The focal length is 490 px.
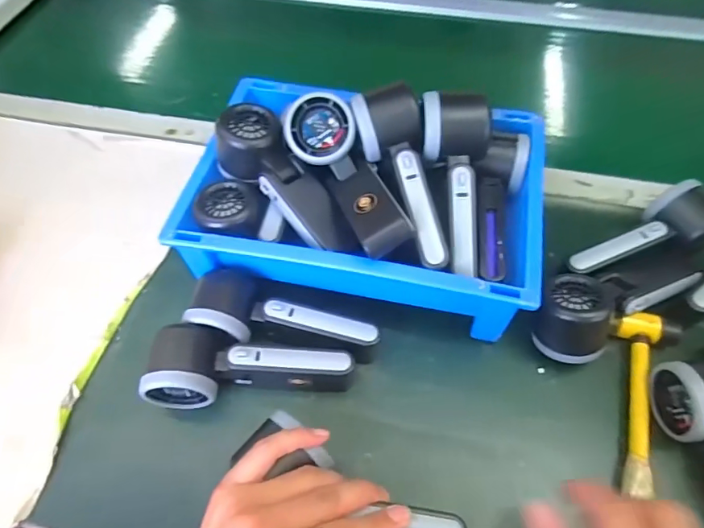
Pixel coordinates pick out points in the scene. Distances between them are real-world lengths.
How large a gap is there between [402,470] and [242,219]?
246 mm

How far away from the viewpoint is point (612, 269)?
0.426 meters

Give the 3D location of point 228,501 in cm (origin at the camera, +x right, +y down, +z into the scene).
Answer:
(-7.6, 14.7, 29.9)

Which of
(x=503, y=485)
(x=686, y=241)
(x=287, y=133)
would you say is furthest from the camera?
(x=686, y=241)

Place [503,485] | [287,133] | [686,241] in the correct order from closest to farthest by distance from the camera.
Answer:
1. [503,485]
2. [287,133]
3. [686,241]

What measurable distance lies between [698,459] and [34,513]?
50.2 centimetres

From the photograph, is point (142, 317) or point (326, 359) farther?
point (142, 317)

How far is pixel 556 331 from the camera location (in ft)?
1.283

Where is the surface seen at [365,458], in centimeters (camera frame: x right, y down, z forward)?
(1.1, 15.6, 38.9)

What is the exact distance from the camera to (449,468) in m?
0.380

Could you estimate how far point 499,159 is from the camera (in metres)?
0.442

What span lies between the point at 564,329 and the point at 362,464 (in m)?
0.194

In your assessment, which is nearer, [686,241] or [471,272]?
[471,272]

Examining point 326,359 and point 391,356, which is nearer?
point 326,359

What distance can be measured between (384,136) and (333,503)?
28.1cm

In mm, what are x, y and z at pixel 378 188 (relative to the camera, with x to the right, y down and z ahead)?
(21, -61, 395)

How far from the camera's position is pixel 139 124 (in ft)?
1.967

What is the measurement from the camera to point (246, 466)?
312 mm

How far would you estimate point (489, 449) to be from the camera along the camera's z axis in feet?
1.250

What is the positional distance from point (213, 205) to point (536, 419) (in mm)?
323

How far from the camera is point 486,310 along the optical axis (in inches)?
15.36

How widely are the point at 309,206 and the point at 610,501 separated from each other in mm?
295

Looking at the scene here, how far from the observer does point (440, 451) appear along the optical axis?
1.272 feet
